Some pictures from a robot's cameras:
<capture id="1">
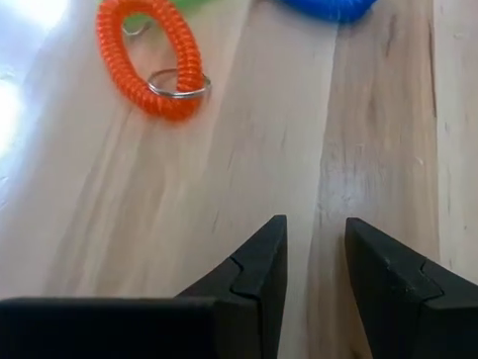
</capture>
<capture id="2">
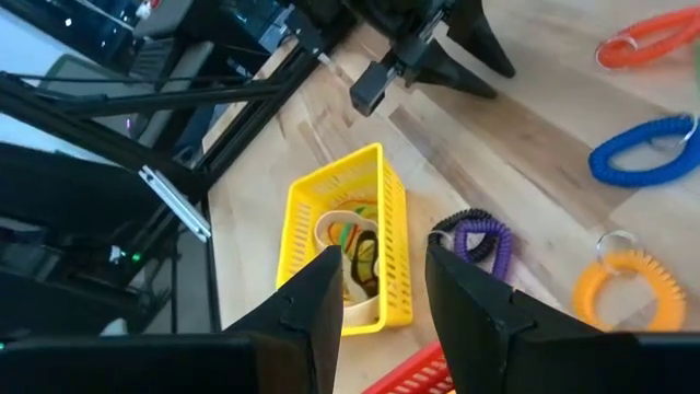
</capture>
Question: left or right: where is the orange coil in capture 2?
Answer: right

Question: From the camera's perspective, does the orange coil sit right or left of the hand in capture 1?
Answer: left

